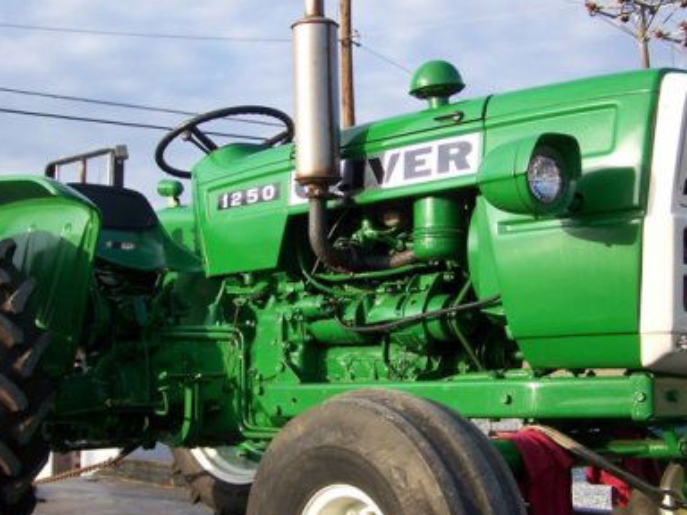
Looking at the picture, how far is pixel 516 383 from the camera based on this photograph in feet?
11.0

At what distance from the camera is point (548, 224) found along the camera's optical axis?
336 centimetres

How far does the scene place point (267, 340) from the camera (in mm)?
4320

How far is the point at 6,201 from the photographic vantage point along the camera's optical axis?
15.9 ft

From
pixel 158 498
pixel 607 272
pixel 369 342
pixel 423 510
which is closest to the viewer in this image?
pixel 423 510

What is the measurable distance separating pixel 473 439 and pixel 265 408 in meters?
1.55

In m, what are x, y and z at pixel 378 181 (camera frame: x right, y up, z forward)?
(0.12, 0.27, 3.89)

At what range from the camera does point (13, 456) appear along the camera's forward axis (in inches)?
150

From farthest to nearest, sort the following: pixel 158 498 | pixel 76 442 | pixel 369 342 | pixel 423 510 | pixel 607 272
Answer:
pixel 158 498
pixel 76 442
pixel 369 342
pixel 607 272
pixel 423 510

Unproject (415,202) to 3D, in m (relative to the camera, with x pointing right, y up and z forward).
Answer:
(0.25, 0.19, 3.81)

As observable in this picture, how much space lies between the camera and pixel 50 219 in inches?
182

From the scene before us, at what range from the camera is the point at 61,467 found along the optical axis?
7932 mm

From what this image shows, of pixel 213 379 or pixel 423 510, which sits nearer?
pixel 423 510

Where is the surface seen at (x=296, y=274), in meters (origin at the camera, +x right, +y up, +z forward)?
(-0.19, -0.07, 4.32)

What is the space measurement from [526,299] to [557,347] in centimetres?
18

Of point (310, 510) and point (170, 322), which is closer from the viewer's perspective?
point (310, 510)

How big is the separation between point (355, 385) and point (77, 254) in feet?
4.67

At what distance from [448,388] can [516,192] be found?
74 centimetres

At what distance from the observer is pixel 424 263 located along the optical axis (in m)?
3.84

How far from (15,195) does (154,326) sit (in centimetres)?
84

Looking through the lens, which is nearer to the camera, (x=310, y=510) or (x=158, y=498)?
(x=310, y=510)

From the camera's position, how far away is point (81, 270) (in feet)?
14.8

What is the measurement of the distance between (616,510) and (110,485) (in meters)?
3.62
